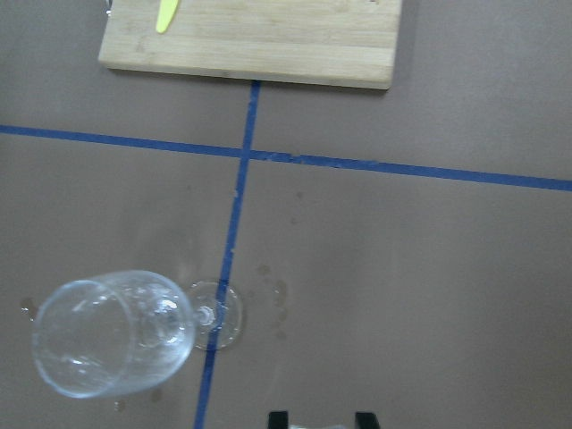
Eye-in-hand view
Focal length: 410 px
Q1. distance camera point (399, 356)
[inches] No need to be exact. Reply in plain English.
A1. Point (399, 356) sits 15 in from the camera.

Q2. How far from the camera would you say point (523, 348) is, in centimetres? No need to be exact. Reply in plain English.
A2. Point (523, 348) lies at roughly 36 cm from the camera.

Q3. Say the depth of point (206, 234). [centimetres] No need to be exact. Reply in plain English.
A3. Point (206, 234) has a depth from the camera of 43 cm.

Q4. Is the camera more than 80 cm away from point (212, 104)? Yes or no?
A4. no

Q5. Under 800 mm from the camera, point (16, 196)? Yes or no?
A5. yes

